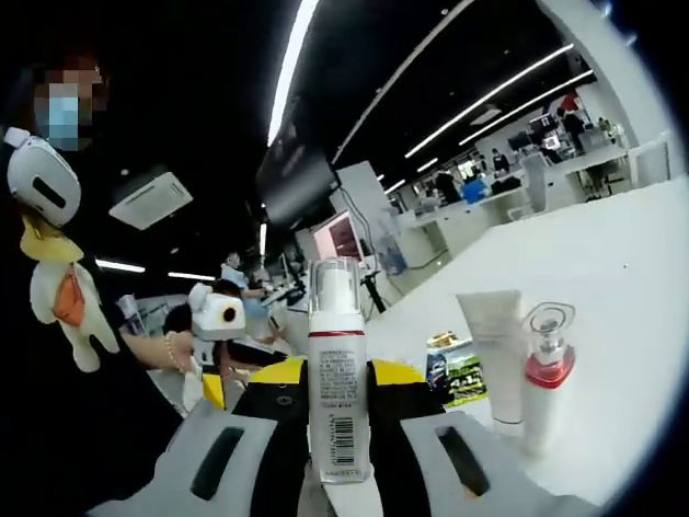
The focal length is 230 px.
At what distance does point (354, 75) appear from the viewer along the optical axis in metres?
2.213

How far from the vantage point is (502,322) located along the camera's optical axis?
14.3 centimetres

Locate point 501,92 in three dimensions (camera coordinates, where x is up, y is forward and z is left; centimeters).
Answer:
(365.4, 321.5, -347.2)

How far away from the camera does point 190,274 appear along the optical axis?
196.29 inches

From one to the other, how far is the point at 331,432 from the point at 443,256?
13.369ft

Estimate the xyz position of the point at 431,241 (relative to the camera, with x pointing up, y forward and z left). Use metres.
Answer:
(0.304, 3.941, -1.544)

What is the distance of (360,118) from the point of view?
10.759ft

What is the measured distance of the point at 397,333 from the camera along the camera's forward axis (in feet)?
1.895

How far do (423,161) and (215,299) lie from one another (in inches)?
243.23

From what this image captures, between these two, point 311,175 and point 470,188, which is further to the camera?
point 470,188

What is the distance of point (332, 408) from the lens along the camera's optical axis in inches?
3.50

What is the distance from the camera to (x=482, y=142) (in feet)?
15.926

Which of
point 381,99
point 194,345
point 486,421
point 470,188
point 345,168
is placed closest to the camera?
point 486,421

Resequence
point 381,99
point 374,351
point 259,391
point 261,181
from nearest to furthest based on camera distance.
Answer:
1. point 259,391
2. point 374,351
3. point 261,181
4. point 381,99

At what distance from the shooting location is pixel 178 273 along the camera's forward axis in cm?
476.9

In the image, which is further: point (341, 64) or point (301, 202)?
point (341, 64)

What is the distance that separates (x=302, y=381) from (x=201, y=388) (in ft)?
2.511

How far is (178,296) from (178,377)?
5978 mm

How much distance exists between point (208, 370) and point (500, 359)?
11.63 inches

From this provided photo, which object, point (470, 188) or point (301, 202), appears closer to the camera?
point (301, 202)

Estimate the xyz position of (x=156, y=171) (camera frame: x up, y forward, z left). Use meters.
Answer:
(0.983, 1.816, 2.092)

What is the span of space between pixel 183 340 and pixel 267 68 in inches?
92.23

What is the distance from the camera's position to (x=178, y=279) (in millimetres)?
4839
